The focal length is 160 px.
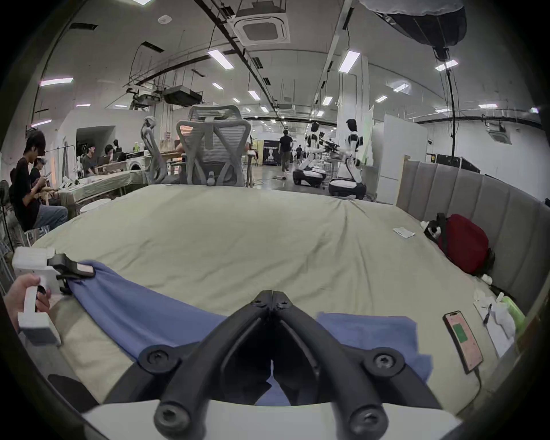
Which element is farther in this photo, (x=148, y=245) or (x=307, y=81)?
(x=307, y=81)

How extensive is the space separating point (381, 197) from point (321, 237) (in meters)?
2.948

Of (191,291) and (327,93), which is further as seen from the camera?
(327,93)

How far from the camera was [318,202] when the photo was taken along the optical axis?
2.799 ft

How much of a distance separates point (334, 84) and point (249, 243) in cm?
726.5

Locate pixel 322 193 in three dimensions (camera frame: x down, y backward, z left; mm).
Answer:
(-544, -3168, -947)

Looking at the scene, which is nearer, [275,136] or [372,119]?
[372,119]

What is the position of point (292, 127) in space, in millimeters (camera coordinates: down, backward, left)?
(-4201, -6591, -793)

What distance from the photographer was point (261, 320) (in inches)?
3.02

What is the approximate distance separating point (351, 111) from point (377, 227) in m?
5.923

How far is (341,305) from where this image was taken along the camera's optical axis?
258mm

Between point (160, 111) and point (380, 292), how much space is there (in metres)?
8.491

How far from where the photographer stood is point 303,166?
3.667 meters

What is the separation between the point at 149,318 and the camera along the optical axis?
0.172m

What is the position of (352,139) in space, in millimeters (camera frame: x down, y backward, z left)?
(-1399, -2419, -1344)

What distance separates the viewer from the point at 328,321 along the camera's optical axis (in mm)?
222

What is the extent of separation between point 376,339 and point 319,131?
414.4 cm

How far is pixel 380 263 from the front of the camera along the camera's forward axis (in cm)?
37.4

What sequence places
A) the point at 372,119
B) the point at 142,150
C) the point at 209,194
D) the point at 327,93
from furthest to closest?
the point at 327,93 → the point at 372,119 → the point at 142,150 → the point at 209,194

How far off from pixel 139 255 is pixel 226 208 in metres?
0.407

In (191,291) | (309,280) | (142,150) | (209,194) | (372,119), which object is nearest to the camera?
(191,291)

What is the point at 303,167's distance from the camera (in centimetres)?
367.8

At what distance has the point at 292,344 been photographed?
62mm
